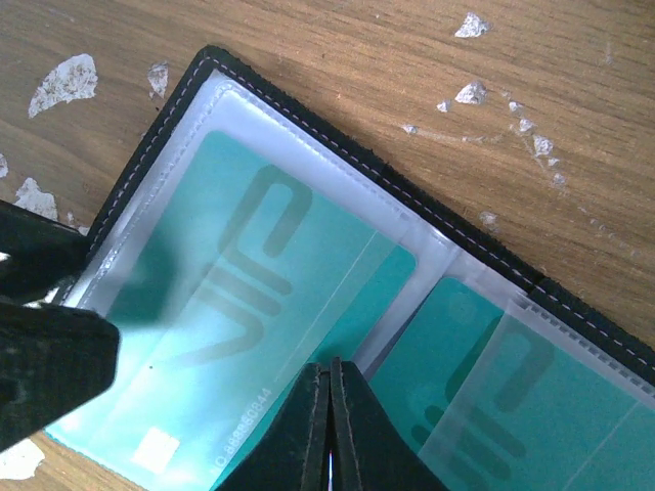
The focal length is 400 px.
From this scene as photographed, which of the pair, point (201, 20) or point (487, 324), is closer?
point (487, 324)

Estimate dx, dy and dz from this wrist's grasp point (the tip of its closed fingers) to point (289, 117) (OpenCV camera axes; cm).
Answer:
(-1.0, -6.4, 0.1)

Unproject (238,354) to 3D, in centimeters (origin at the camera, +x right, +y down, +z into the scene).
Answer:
(-2.1, 2.5, 9.4)

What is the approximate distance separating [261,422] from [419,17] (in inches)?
4.05

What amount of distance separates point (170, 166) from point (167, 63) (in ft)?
0.113

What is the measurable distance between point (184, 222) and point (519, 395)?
0.082 m

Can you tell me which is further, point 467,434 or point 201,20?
point 201,20

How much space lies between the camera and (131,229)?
0.320 ft

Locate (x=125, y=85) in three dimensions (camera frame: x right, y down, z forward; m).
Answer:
(-0.058, -0.046, 0.112)

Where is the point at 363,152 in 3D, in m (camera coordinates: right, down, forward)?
(0.008, -0.023, 0.097)

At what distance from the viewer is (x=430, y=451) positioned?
0.285 feet

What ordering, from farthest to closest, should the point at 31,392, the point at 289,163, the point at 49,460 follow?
the point at 49,460
the point at 289,163
the point at 31,392

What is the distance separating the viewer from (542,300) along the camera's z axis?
0.278 feet

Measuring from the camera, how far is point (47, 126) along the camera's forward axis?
119mm

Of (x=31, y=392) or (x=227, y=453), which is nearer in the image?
(x=31, y=392)

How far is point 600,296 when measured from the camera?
87 mm

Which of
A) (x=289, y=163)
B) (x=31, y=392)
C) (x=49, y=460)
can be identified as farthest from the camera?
(x=49, y=460)

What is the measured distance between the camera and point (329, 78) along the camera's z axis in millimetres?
99

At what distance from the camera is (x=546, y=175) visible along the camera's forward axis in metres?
0.088

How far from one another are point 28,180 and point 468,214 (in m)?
0.128

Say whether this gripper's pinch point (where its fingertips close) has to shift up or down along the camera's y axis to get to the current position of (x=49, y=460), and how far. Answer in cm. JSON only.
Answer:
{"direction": "down", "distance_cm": 3.4}

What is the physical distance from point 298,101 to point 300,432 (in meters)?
0.076

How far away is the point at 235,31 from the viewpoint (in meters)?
0.104

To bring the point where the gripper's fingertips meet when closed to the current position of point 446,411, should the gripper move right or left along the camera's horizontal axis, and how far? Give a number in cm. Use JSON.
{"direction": "right", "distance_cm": 2.5}

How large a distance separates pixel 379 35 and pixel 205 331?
82 millimetres

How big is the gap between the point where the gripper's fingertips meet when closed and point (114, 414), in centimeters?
5.3

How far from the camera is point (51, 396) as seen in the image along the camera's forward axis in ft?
0.225
